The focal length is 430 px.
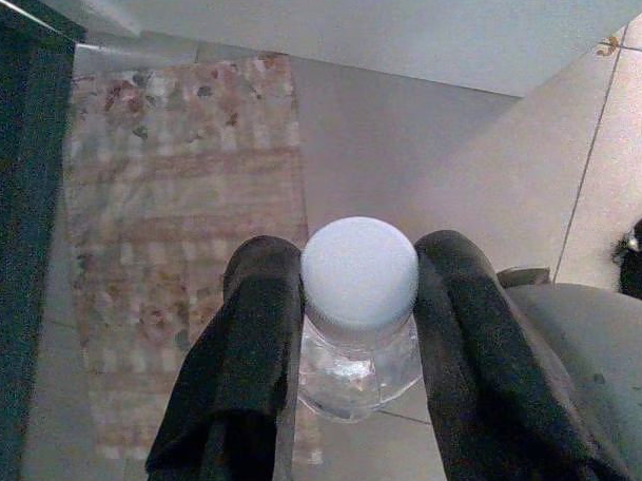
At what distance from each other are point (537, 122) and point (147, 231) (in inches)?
23.53

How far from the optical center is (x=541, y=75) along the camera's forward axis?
47.9 centimetres

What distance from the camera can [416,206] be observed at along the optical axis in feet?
2.017

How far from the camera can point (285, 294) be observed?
2.89 inches

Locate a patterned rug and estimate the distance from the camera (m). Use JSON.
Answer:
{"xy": [178, 218], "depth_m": 0.671}

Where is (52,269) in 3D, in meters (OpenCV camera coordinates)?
(-0.444, 0.048, 0.713)

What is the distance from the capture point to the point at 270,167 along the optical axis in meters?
0.639

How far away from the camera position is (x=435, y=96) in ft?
1.936

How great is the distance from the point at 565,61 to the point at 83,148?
26.38 inches

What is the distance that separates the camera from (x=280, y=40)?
0.547 meters

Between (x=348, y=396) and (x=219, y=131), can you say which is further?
(x=219, y=131)

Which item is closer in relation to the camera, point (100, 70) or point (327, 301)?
point (327, 301)

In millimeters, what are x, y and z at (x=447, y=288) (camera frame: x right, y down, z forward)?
(22, 8, 74)

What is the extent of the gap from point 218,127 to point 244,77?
0.081 m

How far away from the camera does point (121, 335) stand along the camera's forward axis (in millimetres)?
713

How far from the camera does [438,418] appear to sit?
0.265 ft

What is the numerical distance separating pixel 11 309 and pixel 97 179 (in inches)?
9.80

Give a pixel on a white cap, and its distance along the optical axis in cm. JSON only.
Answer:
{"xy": [360, 275], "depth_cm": 9.0}
